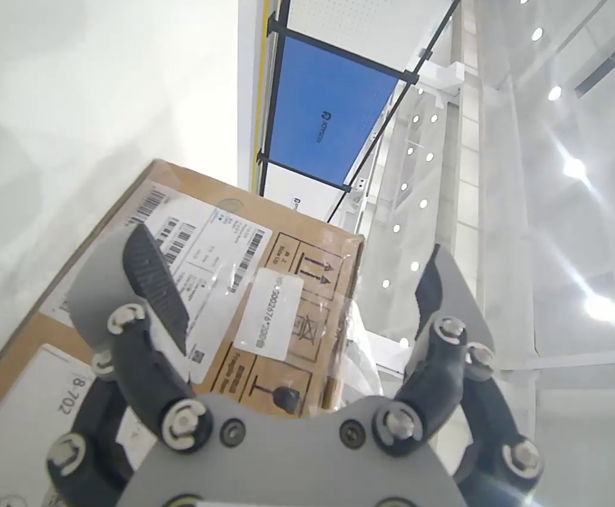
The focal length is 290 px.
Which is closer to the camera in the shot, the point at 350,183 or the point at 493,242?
the point at 350,183

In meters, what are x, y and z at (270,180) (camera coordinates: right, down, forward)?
(-0.505, -1.000, 3.847)

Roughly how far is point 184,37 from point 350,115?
8.978ft

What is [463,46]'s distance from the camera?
5.291m

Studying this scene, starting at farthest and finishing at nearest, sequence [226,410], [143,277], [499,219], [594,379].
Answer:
[499,219], [594,379], [143,277], [226,410]

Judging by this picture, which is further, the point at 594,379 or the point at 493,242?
the point at 493,242

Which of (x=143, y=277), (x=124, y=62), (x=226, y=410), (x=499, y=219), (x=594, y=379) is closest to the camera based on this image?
(x=226, y=410)

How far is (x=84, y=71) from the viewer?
0.377 ft

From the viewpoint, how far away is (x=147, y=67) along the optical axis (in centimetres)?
15.3

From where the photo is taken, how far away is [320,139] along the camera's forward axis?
2.970 m

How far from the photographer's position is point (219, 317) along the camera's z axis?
0.161 meters

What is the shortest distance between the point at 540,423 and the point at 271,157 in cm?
473.8

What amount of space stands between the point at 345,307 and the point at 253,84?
262.4 centimetres

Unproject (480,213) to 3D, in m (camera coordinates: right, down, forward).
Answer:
(2.985, -0.697, 4.967)

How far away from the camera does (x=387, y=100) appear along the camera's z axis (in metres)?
2.375

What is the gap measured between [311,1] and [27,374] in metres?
2.570

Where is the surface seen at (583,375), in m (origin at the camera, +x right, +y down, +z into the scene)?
(3.159, 1.408, 3.227)

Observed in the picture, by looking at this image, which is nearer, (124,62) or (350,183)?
(124,62)

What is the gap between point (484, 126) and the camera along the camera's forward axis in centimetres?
514.9

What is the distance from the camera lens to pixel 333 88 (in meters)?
2.407

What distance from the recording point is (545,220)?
403.3 cm

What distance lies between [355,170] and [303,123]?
81.4cm

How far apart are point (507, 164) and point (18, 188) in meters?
5.936
